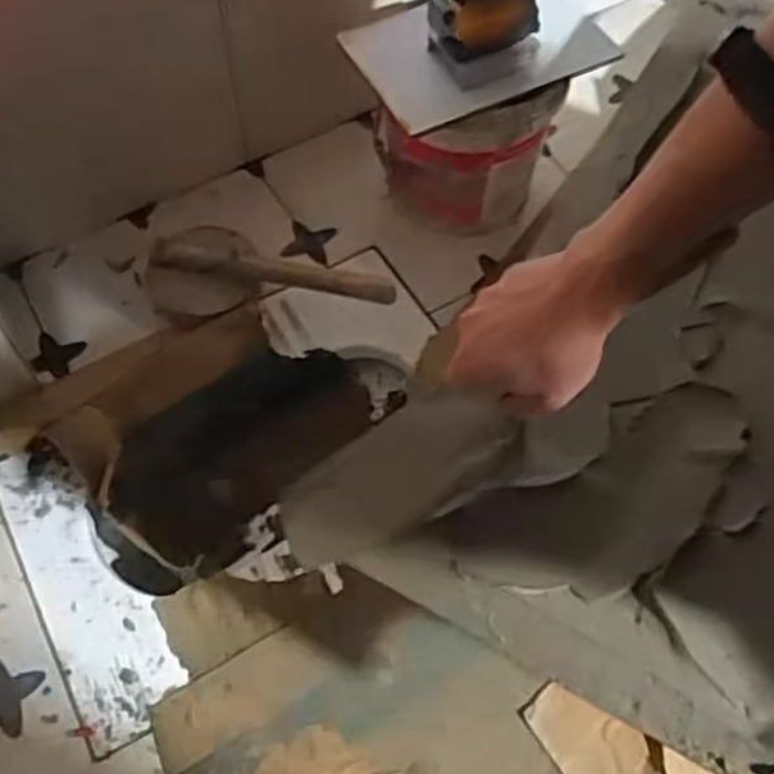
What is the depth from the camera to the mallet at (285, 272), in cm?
110.2
